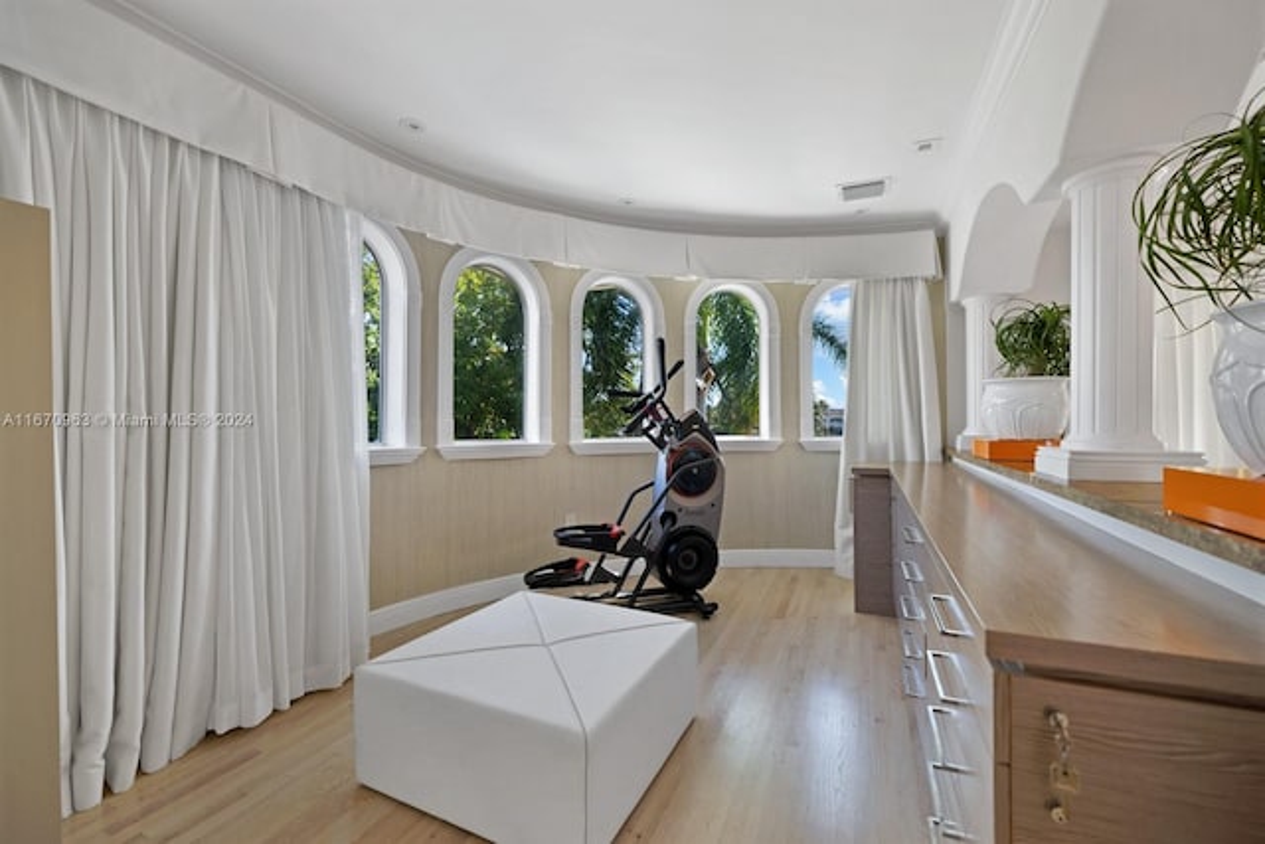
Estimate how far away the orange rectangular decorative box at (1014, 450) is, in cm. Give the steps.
Endpoints: (970, 443), (1056, 445)
Real size ≈ 35.0 cm
Size in pixels = sqrt((1056 - 970)^2 + (445 - 443)^2) = 86 px
Focal length ≈ 590 px
Depth = focal length * real size / size in pixels = 590 * 35.0 / 86 = 240.1 cm
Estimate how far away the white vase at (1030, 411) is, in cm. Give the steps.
Endpoints: (980, 407), (1069, 407)
Real size ≈ 35.5 cm
Size in pixels = 1069 - 980 = 89 px
Depth = focal length * real size / size in pixels = 590 * 35.5 / 89 = 235.3 cm
